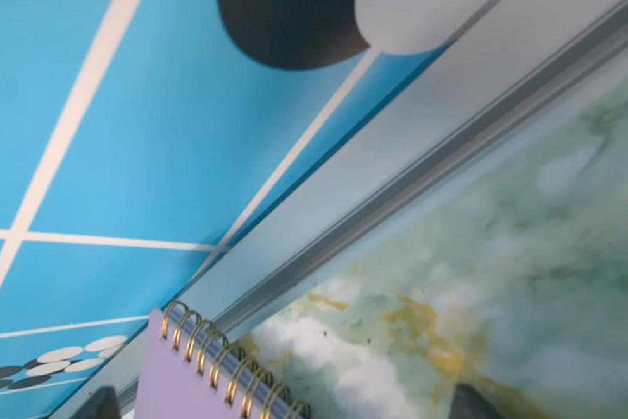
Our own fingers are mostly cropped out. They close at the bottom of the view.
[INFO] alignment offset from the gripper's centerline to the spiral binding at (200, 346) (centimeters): 2.6 to the left, 3.0 down
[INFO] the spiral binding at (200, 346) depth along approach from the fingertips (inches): 1.7
